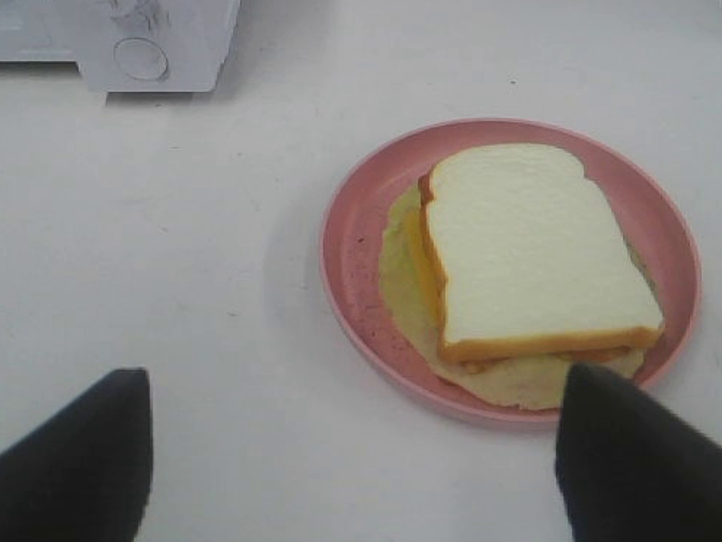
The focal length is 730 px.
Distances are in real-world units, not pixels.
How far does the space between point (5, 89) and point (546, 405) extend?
45.3 cm

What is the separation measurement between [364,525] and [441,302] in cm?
11.1

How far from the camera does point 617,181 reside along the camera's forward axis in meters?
0.43

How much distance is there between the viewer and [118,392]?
105mm

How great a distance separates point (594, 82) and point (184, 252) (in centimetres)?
32.1

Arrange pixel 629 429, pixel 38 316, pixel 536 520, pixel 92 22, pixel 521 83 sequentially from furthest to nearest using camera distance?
pixel 521 83 → pixel 92 22 → pixel 38 316 → pixel 536 520 → pixel 629 429

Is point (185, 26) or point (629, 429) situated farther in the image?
point (185, 26)

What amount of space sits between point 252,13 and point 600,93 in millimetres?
288

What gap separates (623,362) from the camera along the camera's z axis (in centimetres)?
36.5

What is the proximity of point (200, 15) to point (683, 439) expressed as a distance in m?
0.44

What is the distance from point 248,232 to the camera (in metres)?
0.46

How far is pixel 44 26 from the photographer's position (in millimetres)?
476

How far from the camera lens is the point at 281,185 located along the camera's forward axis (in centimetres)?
48.0

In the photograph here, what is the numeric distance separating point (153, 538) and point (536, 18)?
470 millimetres

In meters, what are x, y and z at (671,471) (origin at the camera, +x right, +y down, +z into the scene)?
(0.036, 0.023, 0.088)

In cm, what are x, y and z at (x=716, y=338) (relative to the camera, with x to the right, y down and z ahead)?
(19.3, 3.6, 40.1)

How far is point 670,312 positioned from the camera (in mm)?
389

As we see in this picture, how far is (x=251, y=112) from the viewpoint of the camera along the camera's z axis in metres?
0.52

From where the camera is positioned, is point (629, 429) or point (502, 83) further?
point (502, 83)

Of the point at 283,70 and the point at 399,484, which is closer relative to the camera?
the point at 399,484

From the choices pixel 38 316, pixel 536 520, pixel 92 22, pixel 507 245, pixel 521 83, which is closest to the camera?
pixel 536 520

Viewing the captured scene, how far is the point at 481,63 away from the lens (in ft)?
1.81

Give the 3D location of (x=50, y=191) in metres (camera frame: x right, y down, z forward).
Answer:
(-0.207, -0.053, 0.484)
